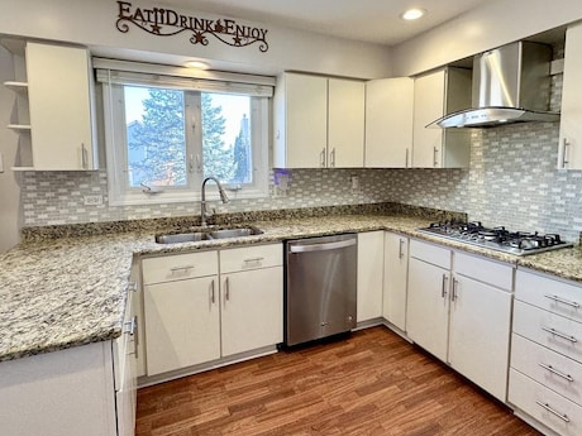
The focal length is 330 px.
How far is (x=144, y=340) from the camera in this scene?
2079 mm

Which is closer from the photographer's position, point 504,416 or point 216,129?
point 504,416

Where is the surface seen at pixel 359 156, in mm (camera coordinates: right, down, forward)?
(596, -552, 2833)

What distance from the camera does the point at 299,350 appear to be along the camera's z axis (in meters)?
2.53

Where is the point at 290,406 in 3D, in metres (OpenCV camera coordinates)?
(0.00, 1.05, 1.99)

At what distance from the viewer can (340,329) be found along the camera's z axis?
2.64m

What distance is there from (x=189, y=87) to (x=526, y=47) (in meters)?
2.23

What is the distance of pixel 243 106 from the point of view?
8.97ft

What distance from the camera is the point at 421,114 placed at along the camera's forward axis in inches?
101

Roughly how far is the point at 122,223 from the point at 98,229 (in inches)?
6.1

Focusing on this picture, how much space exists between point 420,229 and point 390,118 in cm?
96

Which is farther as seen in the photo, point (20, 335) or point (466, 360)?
point (466, 360)

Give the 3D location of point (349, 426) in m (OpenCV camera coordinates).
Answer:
(0.31, 1.07, 1.84)

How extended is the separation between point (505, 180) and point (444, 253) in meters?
0.74

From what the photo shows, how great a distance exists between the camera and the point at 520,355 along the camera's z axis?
179cm

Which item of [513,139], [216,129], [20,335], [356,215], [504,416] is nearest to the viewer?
[20,335]

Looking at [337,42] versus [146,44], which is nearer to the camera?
[146,44]

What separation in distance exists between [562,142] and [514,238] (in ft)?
2.08

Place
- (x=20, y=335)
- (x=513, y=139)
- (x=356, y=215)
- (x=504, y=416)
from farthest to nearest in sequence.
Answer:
(x=356, y=215) → (x=513, y=139) → (x=504, y=416) → (x=20, y=335)

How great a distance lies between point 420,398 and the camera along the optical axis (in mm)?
2040

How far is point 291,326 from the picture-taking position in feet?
8.07

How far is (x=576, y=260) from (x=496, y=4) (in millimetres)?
1544

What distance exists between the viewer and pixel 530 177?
2.18 m
